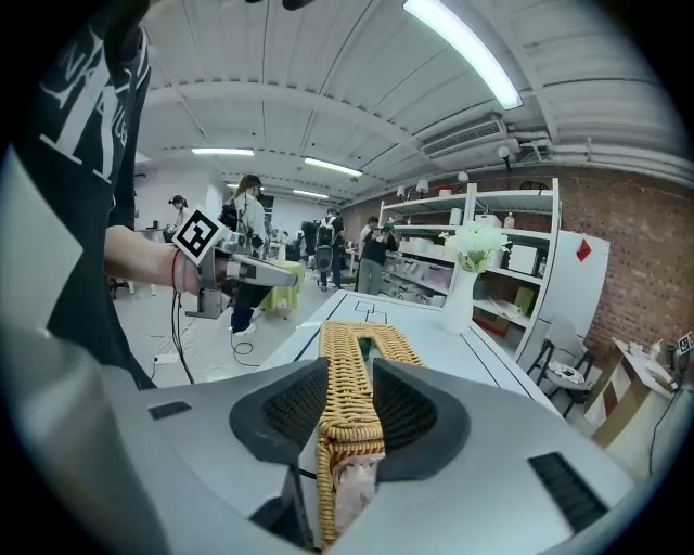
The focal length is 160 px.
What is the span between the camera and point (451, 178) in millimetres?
2475

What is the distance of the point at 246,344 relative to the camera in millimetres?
1423

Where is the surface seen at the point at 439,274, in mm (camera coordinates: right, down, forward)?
(1250, -66, 2117)

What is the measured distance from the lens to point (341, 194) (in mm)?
5248

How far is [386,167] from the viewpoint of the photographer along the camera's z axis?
3.35 metres

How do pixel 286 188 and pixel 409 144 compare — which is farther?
pixel 286 188

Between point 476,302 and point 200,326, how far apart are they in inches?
127.09

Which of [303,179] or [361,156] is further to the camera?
[303,179]

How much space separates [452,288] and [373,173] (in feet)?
11.63

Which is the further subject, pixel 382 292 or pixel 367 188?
pixel 367 188

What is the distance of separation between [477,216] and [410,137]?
1671mm

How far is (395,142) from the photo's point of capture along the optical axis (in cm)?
234.3

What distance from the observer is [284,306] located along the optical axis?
7.379 ft

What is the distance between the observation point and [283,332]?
174.6 cm

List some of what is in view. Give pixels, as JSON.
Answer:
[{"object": "woven lid", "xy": [359, 341]}]

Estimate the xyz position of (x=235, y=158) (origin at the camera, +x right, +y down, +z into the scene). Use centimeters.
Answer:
(-290.6, -308.2, 311.0)

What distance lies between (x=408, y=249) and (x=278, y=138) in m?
3.26

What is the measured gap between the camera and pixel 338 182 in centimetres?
466.9
